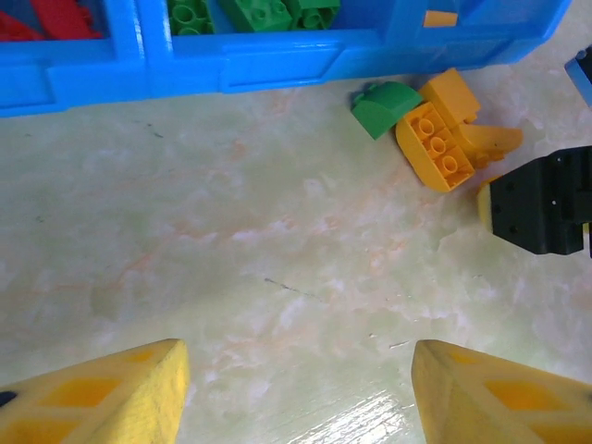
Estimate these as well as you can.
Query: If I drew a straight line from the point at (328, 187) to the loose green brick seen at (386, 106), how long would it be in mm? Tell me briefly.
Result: About 68 mm.
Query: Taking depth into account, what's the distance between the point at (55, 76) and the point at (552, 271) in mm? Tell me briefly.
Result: 368 mm or so.
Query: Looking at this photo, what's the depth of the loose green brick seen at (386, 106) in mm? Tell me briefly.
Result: 249 mm from the camera.
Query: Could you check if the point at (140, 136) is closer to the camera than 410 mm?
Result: Yes
